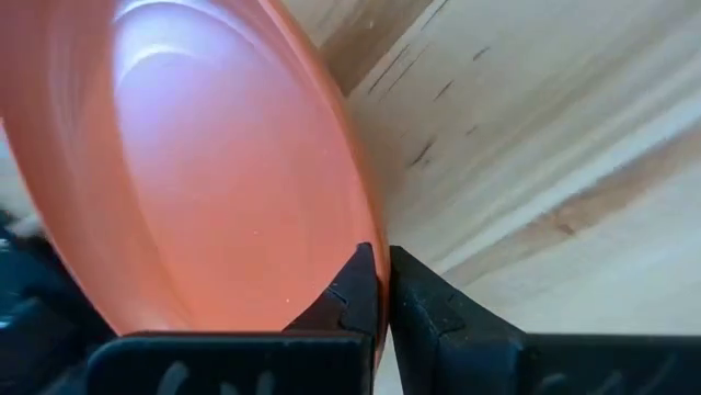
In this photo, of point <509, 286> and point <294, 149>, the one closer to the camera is point <294, 149>.
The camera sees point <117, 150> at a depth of 176 mm.
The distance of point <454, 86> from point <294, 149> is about 62 mm.
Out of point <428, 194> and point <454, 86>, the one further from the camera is point <428, 194>.
